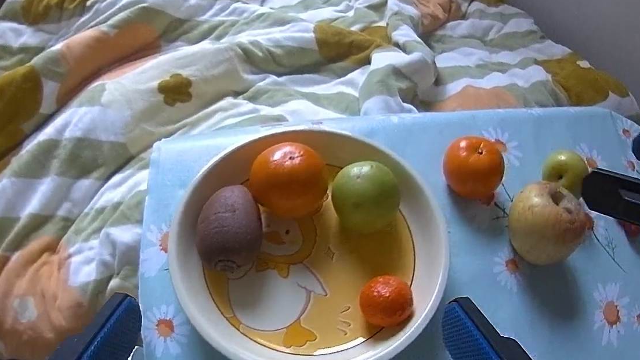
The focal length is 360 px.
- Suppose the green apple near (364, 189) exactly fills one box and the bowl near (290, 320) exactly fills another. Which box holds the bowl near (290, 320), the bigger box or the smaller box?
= the bigger box
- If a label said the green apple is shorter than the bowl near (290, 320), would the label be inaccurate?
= no
